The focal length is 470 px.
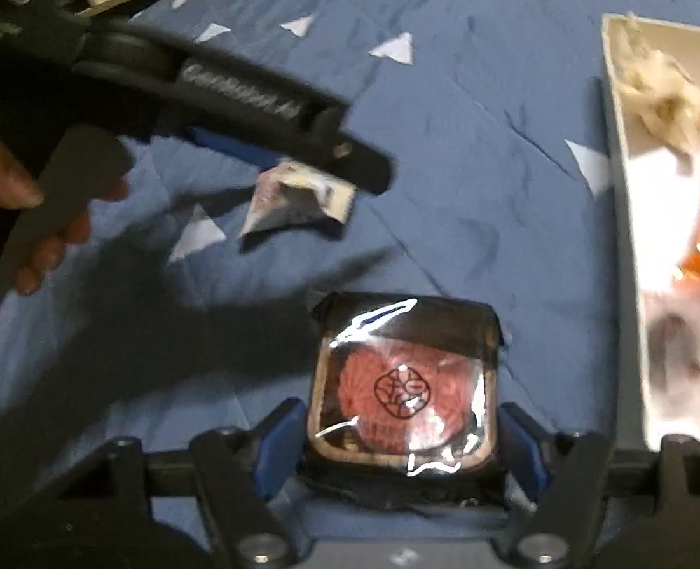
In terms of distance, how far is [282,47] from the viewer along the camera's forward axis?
0.361 meters

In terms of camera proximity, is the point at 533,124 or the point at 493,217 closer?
the point at 493,217

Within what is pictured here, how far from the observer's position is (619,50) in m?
0.216

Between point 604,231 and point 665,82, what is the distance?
9.5 centimetres

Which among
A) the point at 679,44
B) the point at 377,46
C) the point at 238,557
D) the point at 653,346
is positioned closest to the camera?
the point at 238,557

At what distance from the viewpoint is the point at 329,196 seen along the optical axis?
240 mm

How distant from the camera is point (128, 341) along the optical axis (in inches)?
9.49

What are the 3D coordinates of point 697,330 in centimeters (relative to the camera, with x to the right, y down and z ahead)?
(13.2, 1.7, 14.5)

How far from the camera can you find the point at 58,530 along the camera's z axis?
5.4cm

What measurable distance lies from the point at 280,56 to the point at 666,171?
298 mm

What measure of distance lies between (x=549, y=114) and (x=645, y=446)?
0.724ft

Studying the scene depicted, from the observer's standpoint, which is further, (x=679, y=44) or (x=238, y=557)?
(x=679, y=44)

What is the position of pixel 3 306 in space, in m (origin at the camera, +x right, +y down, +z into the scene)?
(-0.262, 0.013, 0.285)

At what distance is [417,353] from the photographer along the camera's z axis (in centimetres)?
13.3

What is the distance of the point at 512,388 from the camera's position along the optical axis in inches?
7.16

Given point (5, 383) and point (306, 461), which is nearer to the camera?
point (306, 461)

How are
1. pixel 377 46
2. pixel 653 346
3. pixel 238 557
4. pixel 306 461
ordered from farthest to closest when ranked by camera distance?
pixel 377 46 → pixel 653 346 → pixel 306 461 → pixel 238 557

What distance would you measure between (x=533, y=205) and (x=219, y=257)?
6.79 inches

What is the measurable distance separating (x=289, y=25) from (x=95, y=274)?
267 mm

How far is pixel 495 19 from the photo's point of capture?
32.4 centimetres

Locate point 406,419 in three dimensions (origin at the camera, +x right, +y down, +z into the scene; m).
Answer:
(0.015, 0.036, 0.123)

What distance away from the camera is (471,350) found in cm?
13.1

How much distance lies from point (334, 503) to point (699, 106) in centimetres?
27.4
